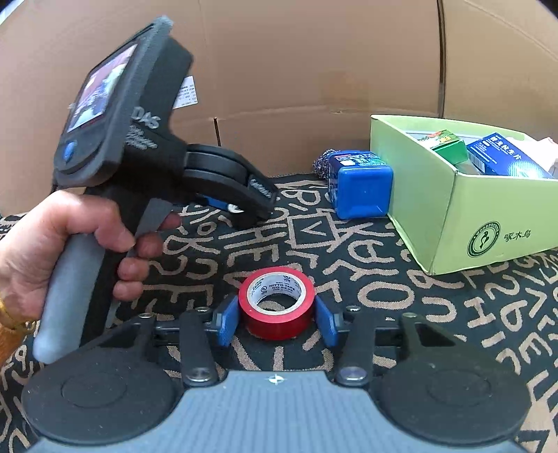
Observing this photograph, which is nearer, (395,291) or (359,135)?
(395,291)

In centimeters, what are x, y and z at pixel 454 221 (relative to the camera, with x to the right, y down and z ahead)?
(11.7, -0.7, 13.8)

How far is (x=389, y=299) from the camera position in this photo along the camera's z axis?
157 millimetres

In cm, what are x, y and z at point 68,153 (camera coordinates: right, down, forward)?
(-8.8, -3.4, 8.3)

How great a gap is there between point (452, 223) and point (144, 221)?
0.184 metres

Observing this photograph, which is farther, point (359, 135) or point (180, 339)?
point (359, 135)

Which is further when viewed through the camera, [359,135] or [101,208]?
[359,135]

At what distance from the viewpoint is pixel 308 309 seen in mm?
127

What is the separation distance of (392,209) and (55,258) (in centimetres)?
25.3

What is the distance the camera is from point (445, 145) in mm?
172

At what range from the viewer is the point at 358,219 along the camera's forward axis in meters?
0.240

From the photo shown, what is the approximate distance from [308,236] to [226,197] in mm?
113

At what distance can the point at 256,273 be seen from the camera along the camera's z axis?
0.137m

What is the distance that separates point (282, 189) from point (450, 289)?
21.1cm

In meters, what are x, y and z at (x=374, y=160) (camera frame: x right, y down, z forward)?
(0.098, -0.070, 0.229)

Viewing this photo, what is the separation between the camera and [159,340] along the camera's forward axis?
0.082 metres

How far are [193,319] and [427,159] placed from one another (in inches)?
6.74

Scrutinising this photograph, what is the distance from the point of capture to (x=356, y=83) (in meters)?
0.296

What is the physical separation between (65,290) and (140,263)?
0.149 ft

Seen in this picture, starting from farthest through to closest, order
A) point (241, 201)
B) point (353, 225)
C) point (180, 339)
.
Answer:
point (353, 225) > point (241, 201) > point (180, 339)

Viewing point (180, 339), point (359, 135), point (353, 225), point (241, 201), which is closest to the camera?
point (180, 339)

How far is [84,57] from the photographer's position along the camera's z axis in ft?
0.689

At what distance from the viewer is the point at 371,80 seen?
290 mm
